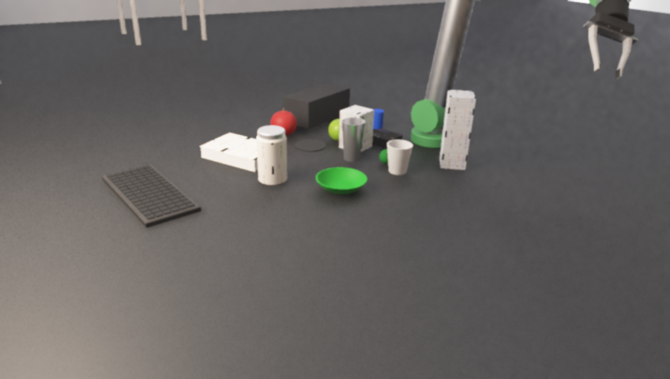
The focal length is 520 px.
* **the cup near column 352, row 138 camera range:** 5 ft.
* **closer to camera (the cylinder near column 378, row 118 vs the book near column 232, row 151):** The book.
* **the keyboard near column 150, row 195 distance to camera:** 4 ft.
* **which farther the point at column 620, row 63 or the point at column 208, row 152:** The point at column 208, row 152.
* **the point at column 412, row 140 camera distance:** 5 ft.
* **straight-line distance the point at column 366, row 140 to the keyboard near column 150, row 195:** 2 ft.
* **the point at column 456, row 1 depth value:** 5 ft.
